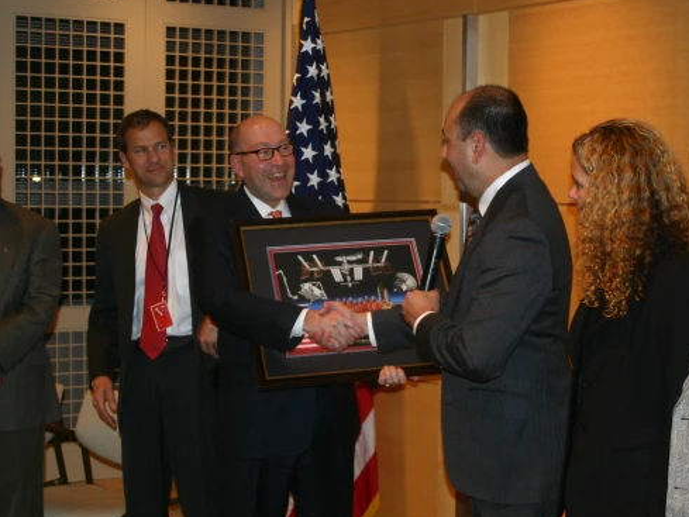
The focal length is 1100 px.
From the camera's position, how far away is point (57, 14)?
728 centimetres

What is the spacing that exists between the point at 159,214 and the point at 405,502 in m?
1.72

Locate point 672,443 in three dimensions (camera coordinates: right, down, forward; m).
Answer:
(0.60, 0.33, 2.01)

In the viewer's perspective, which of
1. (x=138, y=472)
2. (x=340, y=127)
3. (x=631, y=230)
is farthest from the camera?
(x=340, y=127)

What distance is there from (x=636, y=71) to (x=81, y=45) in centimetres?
444

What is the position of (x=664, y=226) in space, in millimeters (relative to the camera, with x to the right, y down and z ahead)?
(798, -81, 2752)

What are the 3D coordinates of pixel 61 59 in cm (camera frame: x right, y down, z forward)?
(-190, -134, 732)

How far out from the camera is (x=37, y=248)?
4486 mm

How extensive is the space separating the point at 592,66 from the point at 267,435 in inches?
74.6

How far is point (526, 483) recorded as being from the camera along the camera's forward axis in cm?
292

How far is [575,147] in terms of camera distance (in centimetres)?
294

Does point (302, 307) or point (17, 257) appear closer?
point (302, 307)

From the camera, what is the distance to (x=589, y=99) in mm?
4265

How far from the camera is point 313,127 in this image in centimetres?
502

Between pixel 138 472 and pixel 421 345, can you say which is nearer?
pixel 421 345

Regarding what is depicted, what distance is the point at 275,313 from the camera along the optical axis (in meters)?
3.58

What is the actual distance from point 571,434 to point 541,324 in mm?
302

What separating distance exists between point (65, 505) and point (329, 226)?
1927 mm

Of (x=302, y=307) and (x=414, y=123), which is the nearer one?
(x=302, y=307)

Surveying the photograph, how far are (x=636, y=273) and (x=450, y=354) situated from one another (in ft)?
1.69

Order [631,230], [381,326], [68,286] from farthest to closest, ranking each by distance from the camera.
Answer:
[68,286], [381,326], [631,230]

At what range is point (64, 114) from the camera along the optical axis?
7349mm

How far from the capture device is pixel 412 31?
498cm
